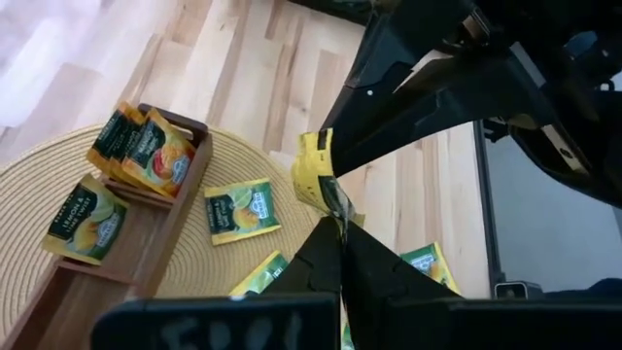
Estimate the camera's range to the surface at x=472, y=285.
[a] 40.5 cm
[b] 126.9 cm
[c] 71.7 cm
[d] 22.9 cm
[a]
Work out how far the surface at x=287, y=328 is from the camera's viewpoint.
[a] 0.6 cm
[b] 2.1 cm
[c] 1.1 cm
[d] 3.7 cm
[d]
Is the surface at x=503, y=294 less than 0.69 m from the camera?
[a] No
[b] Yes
[b]
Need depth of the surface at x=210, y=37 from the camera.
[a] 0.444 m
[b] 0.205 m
[a]
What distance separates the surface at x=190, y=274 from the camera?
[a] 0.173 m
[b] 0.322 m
[b]
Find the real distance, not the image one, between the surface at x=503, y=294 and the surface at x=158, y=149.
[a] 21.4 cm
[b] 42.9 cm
[b]
